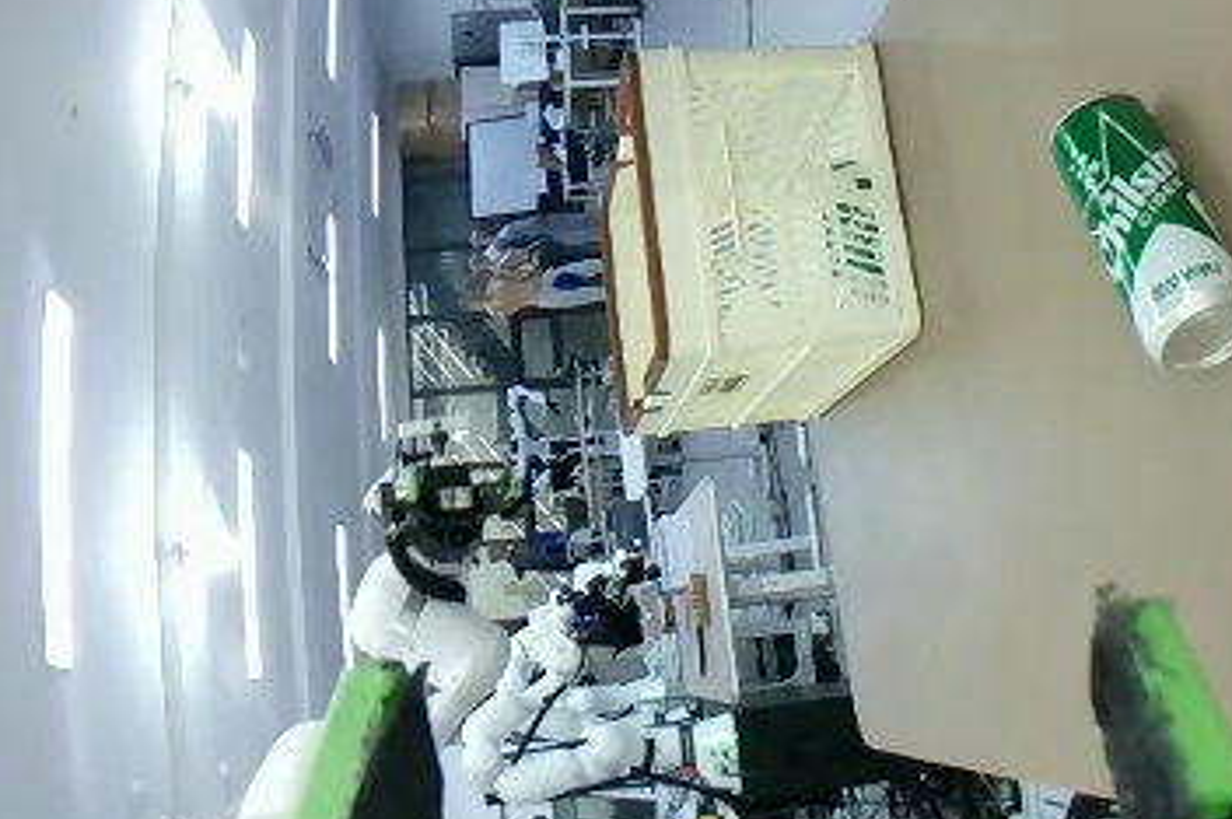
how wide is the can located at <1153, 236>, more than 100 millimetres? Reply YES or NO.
NO

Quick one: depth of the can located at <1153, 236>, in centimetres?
53.1 centimetres

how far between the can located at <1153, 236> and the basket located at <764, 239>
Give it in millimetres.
460 millimetres

